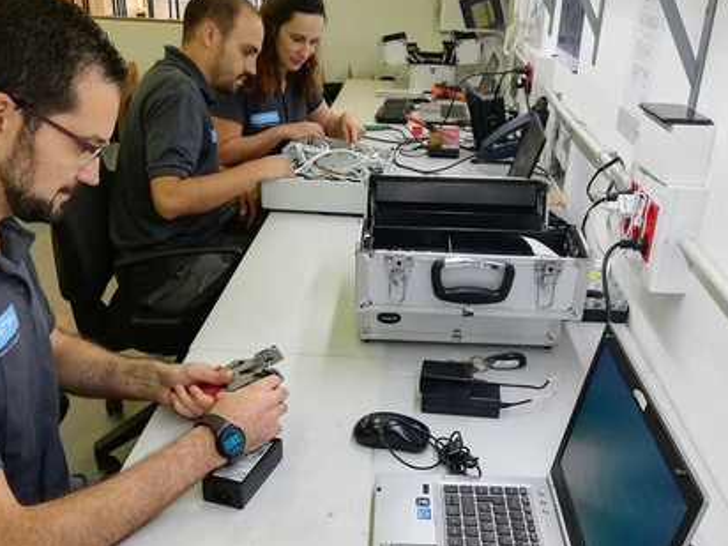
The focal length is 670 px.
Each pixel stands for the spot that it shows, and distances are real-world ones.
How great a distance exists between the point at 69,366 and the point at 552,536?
2.93 feet

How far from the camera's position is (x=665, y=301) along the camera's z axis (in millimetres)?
1133

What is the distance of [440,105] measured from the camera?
3229 millimetres

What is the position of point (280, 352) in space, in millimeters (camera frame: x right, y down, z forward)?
(-152, 145, 1238)

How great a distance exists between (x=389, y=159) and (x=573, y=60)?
2.28 ft

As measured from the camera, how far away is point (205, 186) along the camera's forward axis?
5.94 feet

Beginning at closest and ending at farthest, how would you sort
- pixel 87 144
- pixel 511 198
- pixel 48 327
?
pixel 87 144 < pixel 48 327 < pixel 511 198

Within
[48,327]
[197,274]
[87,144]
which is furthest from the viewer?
[197,274]

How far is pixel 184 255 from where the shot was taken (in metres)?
1.85

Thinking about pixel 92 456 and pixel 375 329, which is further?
pixel 92 456

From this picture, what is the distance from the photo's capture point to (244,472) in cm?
98

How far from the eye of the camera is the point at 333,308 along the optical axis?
1.50 m

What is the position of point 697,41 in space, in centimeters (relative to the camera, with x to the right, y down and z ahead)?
(53, -37, 104)

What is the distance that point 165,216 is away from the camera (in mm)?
1815

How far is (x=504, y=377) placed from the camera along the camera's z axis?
1.25 m

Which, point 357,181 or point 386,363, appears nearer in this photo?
point 386,363

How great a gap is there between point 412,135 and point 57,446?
200cm

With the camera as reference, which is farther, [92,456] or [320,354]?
[92,456]

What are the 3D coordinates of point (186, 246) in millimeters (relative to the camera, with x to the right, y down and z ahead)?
(-484, -72, 1866)

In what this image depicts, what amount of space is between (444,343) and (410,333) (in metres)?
0.07

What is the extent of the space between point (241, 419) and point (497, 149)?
1588 millimetres

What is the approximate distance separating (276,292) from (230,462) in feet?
2.04

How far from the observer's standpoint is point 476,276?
1.21m
